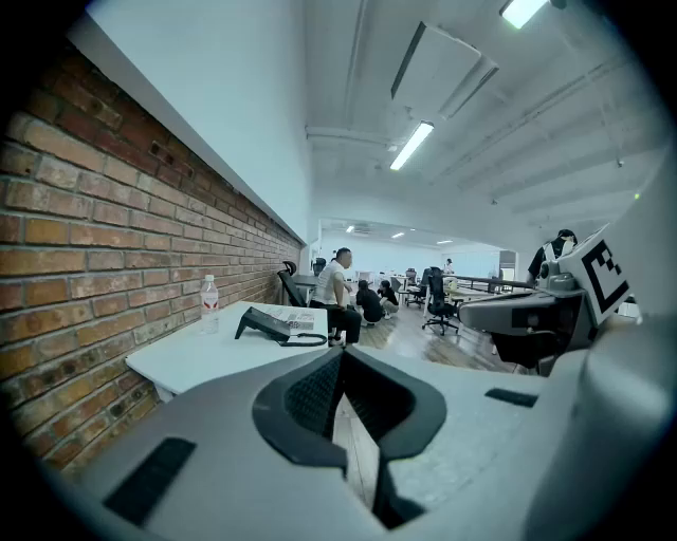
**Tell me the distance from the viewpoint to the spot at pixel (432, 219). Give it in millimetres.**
3639 mm

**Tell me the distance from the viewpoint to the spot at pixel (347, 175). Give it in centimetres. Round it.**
340 cm

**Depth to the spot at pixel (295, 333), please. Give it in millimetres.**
638 mm

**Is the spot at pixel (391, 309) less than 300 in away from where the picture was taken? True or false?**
true

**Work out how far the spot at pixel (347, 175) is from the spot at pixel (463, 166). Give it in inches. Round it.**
103 in

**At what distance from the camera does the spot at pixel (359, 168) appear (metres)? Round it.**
3.06 m

